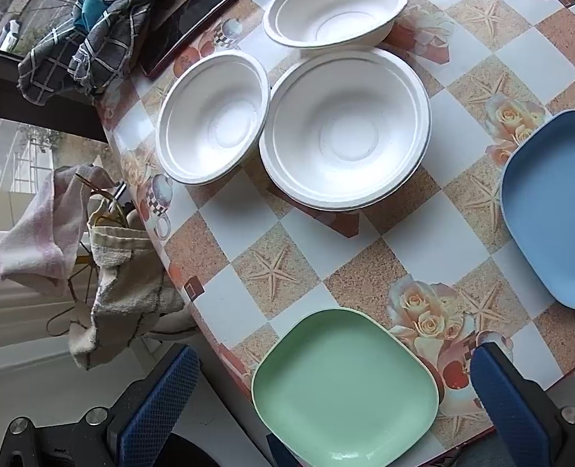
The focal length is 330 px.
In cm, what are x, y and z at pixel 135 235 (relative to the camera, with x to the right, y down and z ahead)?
(-21.7, 0.1, 43.0)

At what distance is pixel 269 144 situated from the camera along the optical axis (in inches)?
9.28

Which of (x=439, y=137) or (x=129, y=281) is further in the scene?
(x=129, y=281)

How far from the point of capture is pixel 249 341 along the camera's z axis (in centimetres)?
27.4

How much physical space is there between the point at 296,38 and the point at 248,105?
3.04 inches

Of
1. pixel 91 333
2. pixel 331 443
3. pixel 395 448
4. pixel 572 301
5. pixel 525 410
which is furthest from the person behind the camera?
pixel 91 333

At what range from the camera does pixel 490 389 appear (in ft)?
0.251

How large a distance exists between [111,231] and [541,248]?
479mm

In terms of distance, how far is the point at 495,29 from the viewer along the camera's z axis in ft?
0.660

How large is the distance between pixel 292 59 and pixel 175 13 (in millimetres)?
211

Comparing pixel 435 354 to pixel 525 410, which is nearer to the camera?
pixel 525 410

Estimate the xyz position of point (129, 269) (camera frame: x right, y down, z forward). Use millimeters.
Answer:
(-225, 47, 421)

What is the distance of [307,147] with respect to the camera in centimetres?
25.8

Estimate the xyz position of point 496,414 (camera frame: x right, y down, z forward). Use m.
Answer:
(0.060, 0.053, 0.070)

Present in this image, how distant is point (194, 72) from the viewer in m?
0.273

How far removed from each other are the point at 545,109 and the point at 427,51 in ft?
0.362

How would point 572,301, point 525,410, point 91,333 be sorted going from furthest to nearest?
point 91,333 > point 572,301 > point 525,410

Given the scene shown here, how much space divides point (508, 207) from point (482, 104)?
86 mm

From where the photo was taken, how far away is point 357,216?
24.6cm

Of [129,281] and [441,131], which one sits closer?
[441,131]

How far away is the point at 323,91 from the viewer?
0.818 ft

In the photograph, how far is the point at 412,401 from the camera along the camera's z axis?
0.213 meters

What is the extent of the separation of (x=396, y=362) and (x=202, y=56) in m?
0.360
